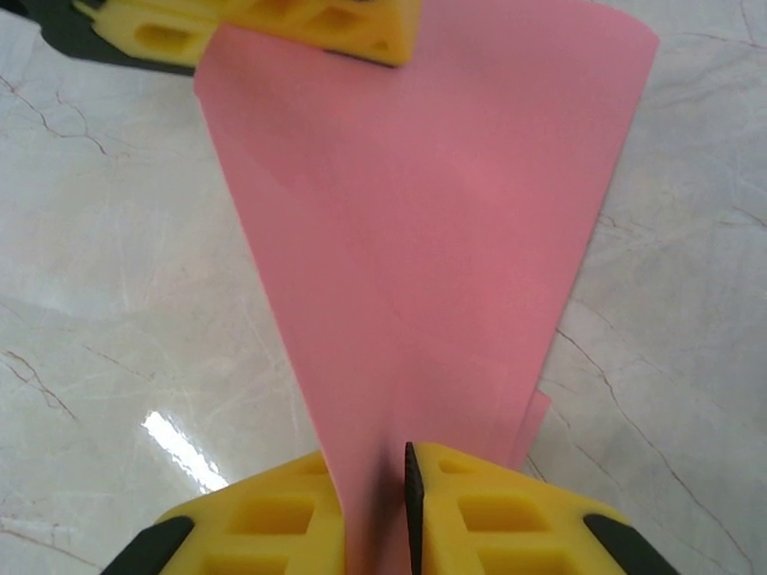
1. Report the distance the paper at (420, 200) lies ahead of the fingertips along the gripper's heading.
0.052 m
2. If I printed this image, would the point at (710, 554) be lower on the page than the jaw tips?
yep
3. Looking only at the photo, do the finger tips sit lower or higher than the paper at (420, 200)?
lower
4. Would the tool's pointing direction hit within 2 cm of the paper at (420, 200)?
nope
